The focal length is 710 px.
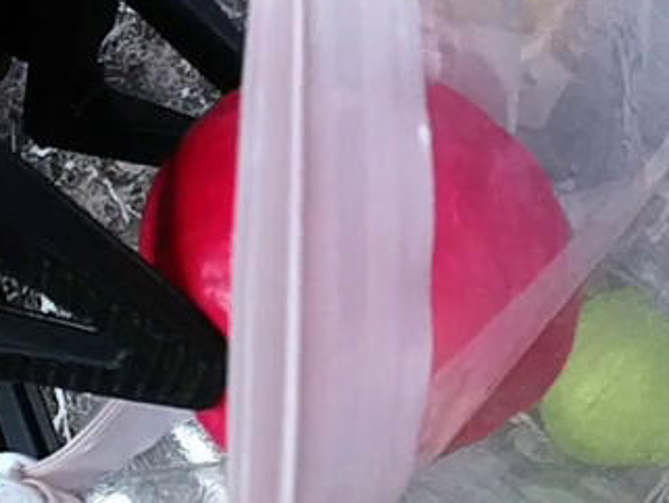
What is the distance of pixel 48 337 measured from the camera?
4.08 inches

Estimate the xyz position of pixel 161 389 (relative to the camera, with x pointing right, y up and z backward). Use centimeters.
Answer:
(-2.5, -2.1, -10.3)

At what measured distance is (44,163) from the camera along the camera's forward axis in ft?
1.694

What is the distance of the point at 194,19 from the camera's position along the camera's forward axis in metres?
0.128

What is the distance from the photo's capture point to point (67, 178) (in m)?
0.501

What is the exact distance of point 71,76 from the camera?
14.4cm

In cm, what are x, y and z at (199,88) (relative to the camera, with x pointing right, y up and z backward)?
(-9.5, 11.6, -49.2)

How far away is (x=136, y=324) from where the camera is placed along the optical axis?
9.5 centimetres

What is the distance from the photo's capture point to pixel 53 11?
13.5 centimetres

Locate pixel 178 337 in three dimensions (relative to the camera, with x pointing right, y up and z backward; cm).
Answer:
(-2.2, -1.2, -9.7)

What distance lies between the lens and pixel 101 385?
4.09 inches

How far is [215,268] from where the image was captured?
0.322ft
